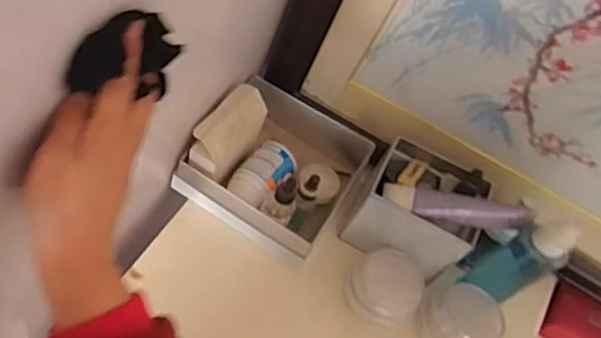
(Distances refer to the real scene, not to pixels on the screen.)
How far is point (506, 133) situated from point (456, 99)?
0.058m

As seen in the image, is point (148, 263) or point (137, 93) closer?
point (137, 93)

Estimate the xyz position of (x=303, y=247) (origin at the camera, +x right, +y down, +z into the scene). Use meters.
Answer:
(-0.002, 0.080, 0.637)

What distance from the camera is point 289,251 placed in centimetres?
65.6

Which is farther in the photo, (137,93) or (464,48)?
(464,48)

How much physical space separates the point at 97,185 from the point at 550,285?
58.2 cm

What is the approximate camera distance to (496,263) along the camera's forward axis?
663mm

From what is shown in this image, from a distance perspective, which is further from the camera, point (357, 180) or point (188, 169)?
point (357, 180)

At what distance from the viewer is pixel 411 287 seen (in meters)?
0.652

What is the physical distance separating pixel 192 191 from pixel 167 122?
0.270 feet

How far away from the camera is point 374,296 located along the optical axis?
64.7 cm

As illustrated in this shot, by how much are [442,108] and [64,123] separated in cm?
46.1

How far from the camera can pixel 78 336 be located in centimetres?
30.7

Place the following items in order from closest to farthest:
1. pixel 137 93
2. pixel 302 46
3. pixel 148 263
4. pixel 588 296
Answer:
1. pixel 137 93
2. pixel 148 263
3. pixel 302 46
4. pixel 588 296

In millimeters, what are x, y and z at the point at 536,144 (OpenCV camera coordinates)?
(220, -25, 669)

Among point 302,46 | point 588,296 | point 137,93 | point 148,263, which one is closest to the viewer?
point 137,93

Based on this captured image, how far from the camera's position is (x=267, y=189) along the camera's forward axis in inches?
25.92

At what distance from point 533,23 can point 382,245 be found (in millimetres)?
246

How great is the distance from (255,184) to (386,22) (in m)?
0.212

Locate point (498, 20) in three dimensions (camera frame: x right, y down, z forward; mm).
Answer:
(169, -135, 599)

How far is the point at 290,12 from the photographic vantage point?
679 mm

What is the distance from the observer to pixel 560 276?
0.779m

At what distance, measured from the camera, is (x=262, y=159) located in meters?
0.679
